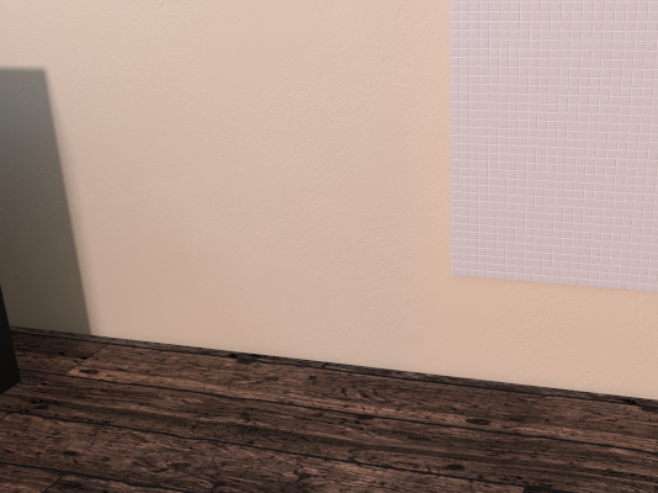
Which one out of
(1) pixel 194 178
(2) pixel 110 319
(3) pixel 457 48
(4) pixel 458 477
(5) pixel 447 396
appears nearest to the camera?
(4) pixel 458 477

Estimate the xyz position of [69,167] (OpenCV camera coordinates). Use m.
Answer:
(-0.64, -0.19, 2.77)

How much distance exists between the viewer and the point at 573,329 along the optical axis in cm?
242

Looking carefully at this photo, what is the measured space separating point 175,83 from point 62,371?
30.1 inches

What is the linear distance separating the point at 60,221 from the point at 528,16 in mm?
1311

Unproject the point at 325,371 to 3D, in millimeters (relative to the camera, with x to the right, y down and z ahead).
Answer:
(-8, 304, 2645)

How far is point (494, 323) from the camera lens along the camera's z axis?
8.16ft

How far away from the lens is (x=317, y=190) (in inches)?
99.8

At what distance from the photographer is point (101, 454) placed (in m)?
2.29

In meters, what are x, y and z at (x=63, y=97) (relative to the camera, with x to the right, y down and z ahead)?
(-0.64, -0.35, 2.71)

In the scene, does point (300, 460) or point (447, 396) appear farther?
point (447, 396)

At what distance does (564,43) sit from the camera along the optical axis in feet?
7.26

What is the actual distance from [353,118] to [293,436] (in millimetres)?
709

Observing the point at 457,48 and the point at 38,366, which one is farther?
the point at 38,366

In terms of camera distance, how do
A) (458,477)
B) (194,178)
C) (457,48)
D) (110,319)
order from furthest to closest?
(110,319)
(194,178)
(457,48)
(458,477)

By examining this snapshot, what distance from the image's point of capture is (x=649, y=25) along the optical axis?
7.03 ft

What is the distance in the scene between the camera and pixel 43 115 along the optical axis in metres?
2.75

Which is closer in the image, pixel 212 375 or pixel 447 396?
pixel 447 396

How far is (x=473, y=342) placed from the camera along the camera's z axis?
252 cm

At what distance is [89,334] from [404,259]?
3.12 feet

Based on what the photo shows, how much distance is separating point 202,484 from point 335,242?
0.69 meters

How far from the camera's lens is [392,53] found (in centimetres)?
236

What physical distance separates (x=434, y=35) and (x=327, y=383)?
0.84 meters
